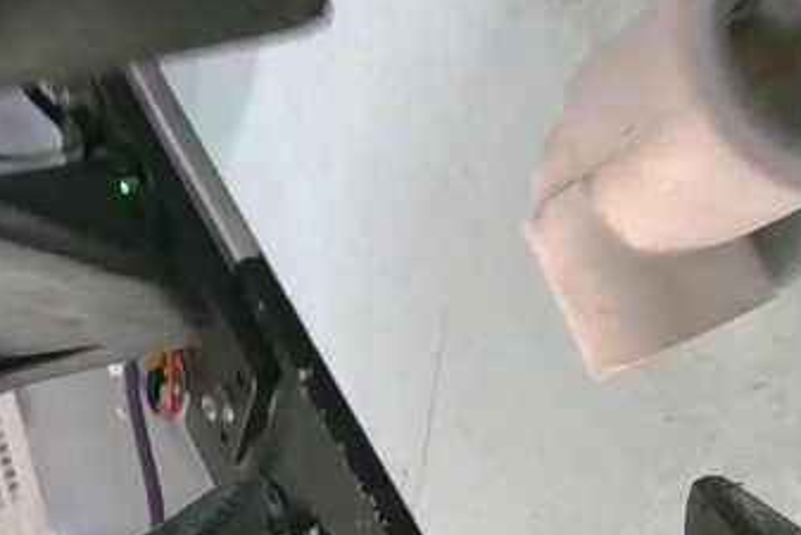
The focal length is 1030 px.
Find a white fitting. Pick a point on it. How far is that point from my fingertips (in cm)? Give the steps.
Where the fingertips would meet: pixel (471, 496), depth ≈ 14.9 cm
White fitting: pixel (716, 122), depth ≈ 13.3 cm
Forward = object depth - fingertip depth = 13.3 - 14.9 = -1.6 cm
Right of the fingertips ≈ 3.2 cm
Down from the fingertips ≈ -5.0 cm
Distance = √(forward² + right² + down²) = √((-1.6)² + 3.2² + (-5.0)²) = 6.1 cm
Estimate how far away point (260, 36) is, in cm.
18.7
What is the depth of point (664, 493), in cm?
21.5
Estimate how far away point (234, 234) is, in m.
0.368
